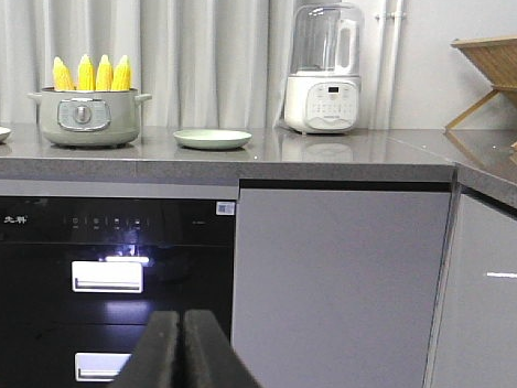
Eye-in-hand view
**Question:** What length does the white blender have (m)? Leave out the unit.
**Answer:** 0.4

**Question:** What's the 3D distance the white blender near column 323, row 83 to the cream plate near column 216, row 142 (m)? Leave out the unit.
**Answer:** 0.5

**Question:** Any idea how wide the white blender is (m)? Leave out the unit.
**Answer:** 0.2

**Question:** Which of the cream plate near column 216, row 142 and the white blender is the camera farther from?
**Answer:** white blender

**Question:** What depth does the camera see the wooden rack at (m)? Leave out the unit.
**Answer:** 1.5

